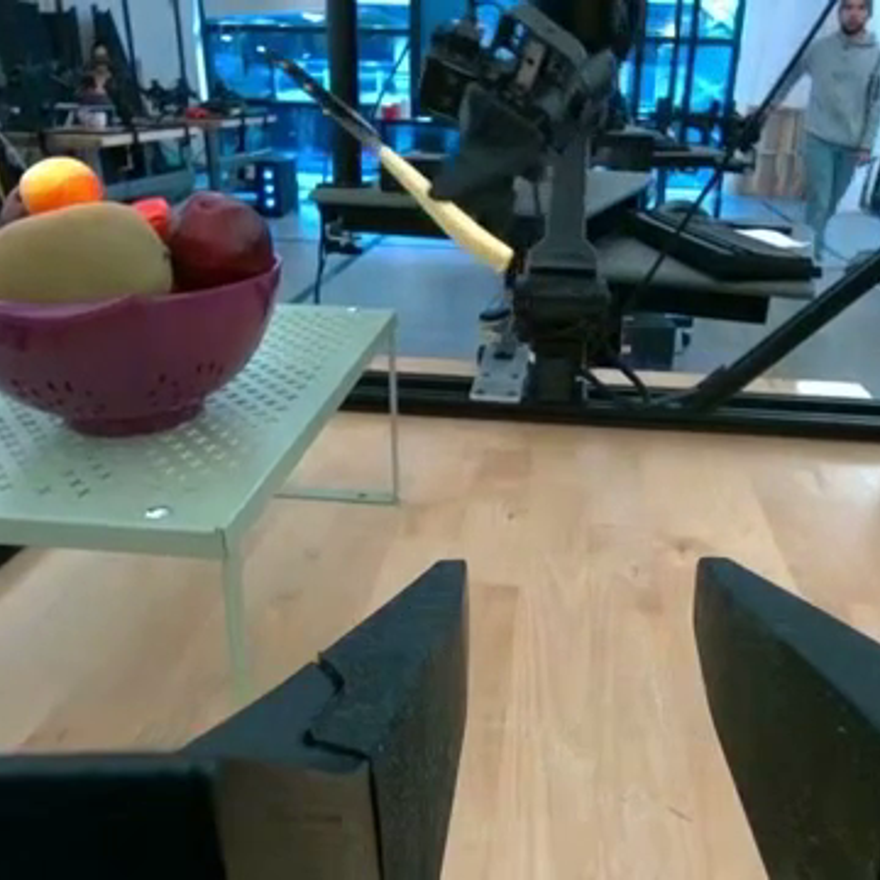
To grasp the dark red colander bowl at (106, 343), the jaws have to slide left.
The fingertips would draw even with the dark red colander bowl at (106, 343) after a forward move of eight inches.
